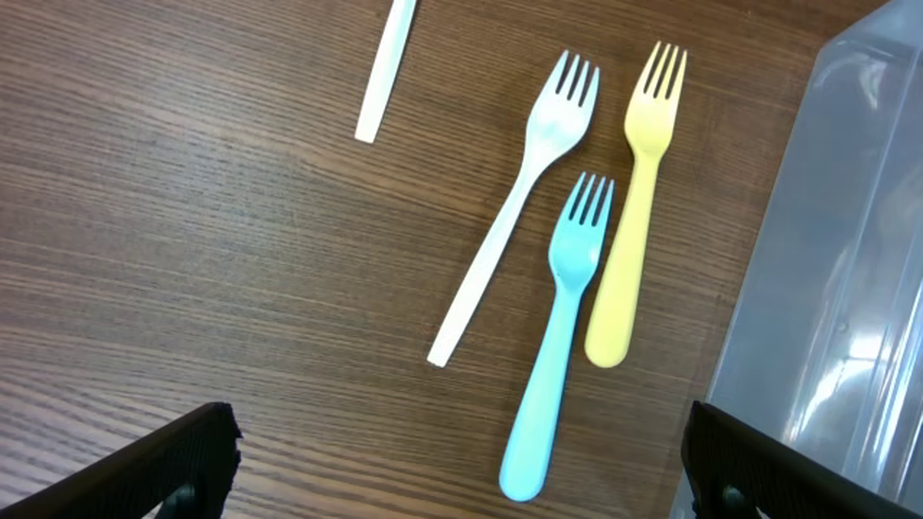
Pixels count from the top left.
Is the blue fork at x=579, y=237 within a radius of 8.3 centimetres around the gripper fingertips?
Nope.
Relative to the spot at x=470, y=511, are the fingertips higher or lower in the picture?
Higher.
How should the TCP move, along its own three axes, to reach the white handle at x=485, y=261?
Right 1.2 centimetres; down 2.8 centimetres; forward 13.2 centimetres.
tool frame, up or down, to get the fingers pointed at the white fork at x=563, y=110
Up.
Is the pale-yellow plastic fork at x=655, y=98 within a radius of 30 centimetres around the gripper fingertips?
Yep.
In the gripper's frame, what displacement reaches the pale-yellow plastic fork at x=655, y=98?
Right 9.7 centimetres; up 4.2 centimetres; forward 17.5 centimetres.
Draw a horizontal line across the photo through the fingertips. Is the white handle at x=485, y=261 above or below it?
Above.
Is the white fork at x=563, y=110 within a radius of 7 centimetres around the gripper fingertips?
Nope.
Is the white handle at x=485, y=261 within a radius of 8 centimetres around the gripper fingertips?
Nope.
